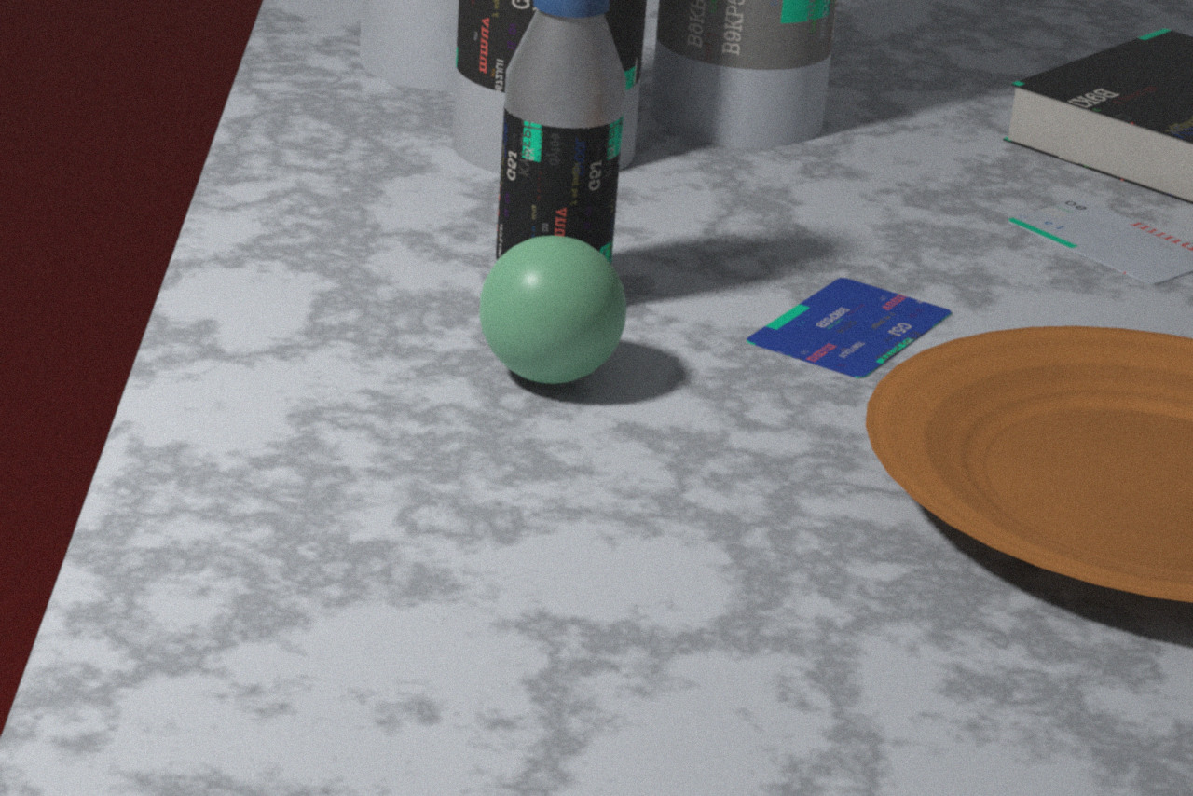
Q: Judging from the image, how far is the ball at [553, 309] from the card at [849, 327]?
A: About 15.7 centimeters.
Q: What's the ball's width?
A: About 5.5 centimeters.
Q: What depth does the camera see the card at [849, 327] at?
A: About 101.1 centimeters.
